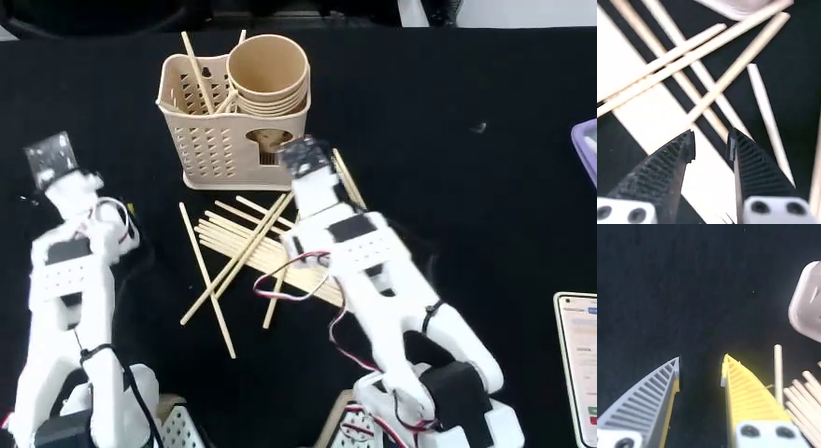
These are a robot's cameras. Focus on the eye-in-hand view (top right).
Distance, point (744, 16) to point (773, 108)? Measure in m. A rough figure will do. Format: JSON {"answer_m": 0.07}
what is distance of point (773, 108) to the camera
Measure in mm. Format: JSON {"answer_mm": 153}
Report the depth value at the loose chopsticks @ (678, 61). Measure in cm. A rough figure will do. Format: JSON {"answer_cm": 14}
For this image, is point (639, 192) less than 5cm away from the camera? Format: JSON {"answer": false}
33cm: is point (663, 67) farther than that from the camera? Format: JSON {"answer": false}
